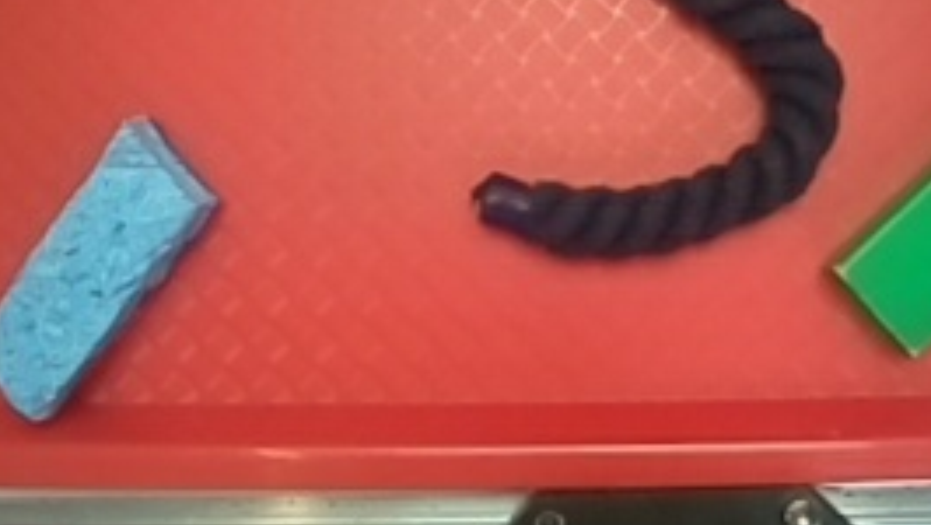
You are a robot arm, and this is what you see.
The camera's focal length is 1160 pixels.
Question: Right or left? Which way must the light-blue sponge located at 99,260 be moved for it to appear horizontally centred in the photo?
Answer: right

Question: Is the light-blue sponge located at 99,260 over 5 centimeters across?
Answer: no

